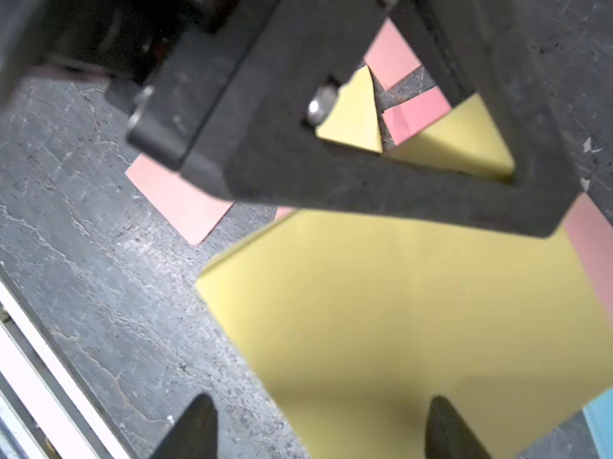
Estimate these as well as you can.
Input: Find the depth of the pink page seen at (193, 211). Use mm. Just the number.
Output: 306
Input: How far left/right must the TCP travel to sit in line with the pink page seen at (193, 211)? Use mm.
Output: left by 97
